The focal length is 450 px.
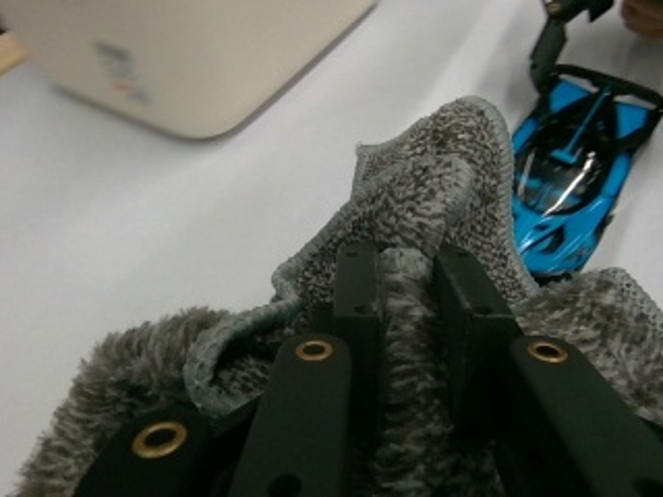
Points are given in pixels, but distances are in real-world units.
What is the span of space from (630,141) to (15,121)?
385 mm

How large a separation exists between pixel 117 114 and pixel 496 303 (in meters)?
0.307

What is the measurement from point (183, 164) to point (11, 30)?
131 mm

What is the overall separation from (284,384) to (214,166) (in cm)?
23.3

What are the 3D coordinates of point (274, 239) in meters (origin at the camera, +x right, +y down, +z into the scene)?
(-0.030, -0.005, 0.241)

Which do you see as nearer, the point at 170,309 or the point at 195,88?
the point at 170,309

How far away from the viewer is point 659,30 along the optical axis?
0.289 meters

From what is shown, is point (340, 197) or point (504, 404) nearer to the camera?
point (504, 404)

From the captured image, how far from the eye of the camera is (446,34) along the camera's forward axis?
0.350 meters

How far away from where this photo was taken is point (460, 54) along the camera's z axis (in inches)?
13.11

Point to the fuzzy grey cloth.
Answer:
(421, 187)

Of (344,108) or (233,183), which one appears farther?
(344,108)

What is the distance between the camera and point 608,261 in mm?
217

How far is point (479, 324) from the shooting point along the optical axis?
0.242 ft

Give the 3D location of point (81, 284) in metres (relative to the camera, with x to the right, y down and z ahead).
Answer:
(-0.124, 0.018, 0.233)

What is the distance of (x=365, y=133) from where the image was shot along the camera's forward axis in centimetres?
28.7

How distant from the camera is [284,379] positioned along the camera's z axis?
6.4 centimetres

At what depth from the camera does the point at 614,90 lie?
0.816ft
